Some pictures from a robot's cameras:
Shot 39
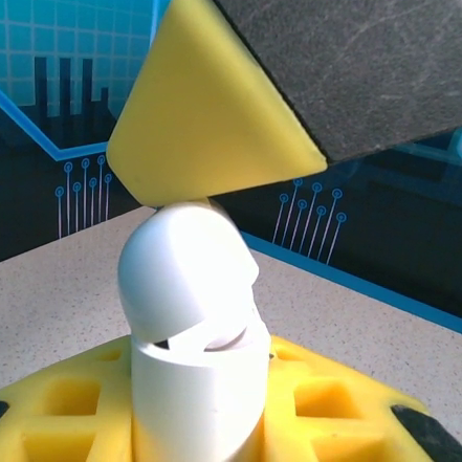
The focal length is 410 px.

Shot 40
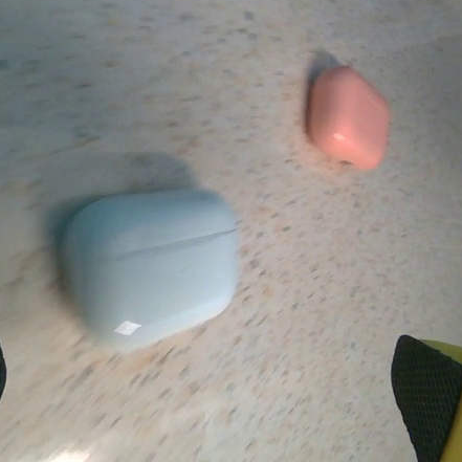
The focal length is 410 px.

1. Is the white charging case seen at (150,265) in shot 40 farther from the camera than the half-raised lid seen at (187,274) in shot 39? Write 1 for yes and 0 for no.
1
